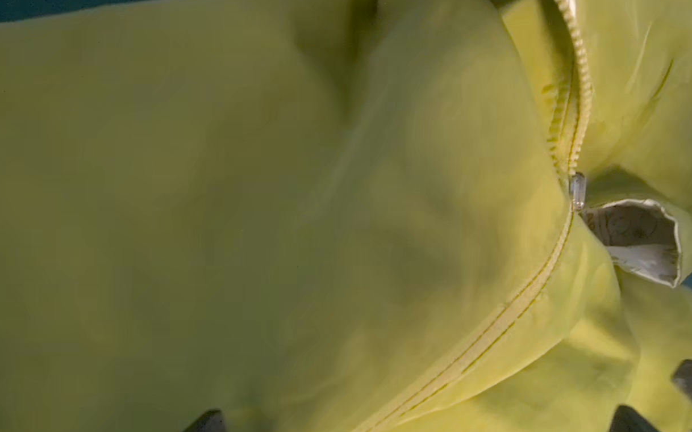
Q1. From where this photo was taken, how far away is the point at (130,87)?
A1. 0.162 metres

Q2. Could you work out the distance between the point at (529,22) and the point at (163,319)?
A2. 0.171 metres

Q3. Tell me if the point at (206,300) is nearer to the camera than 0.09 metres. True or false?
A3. False

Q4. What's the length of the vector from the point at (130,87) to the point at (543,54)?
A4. 0.161 metres

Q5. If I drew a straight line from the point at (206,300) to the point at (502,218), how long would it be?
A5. 0.112 metres

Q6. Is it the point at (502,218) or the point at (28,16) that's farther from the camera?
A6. The point at (28,16)

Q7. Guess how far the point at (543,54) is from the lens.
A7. 0.139 metres

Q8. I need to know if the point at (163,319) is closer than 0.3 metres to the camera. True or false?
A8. True

